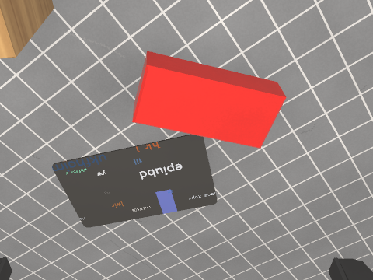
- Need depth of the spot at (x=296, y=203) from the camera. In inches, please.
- Maybe 9.1 in.
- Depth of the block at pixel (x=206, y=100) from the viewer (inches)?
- Roughly 6.5 in from the viewpoint.
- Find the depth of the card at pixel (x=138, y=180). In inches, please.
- 8.3 in from the camera.
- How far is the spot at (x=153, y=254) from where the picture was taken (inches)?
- Maybe 9.9 in.
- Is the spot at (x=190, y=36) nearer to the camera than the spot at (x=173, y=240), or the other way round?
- The closer one is the spot at (x=190, y=36).
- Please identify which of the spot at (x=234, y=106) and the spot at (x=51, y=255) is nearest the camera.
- I'd say the spot at (x=234, y=106).
